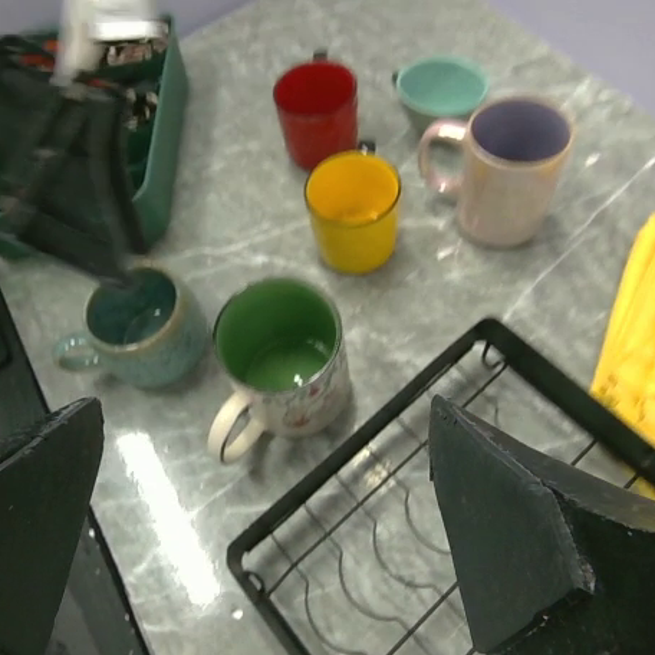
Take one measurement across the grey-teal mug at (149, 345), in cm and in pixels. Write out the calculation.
Actual size: about 11.4 cm
Edge pixels: (87, 300), (189, 373)
Size in the image = sqrt((189 - 87)^2 + (373 - 300)^2) = 125 px
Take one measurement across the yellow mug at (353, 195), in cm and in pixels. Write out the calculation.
Actual size: about 11.5 cm
Edge pixels: (343, 153), (373, 270)
Size in the image = sqrt((373 - 343)^2 + (270 - 153)^2) = 121 px
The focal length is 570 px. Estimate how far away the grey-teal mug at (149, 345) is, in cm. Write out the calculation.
Distance from the camera = focal length * actual size / size in the image = 570 * 11.4 / 125 = 52.0 cm
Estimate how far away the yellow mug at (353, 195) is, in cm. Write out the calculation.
Distance from the camera = focal length * actual size / size in the image = 570 * 11.5 / 121 = 54.2 cm
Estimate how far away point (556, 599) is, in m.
0.079
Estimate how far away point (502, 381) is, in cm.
48.7
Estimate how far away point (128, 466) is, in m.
0.524
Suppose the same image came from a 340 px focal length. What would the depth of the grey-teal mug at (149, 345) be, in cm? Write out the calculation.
Distance from the camera = focal length * actual size / size in the image = 340 * 11.4 / 125 = 31.0 cm
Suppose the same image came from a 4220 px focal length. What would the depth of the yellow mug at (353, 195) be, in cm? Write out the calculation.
Distance from the camera = focal length * actual size / size in the image = 4220 * 11.5 / 121 = 401.1 cm
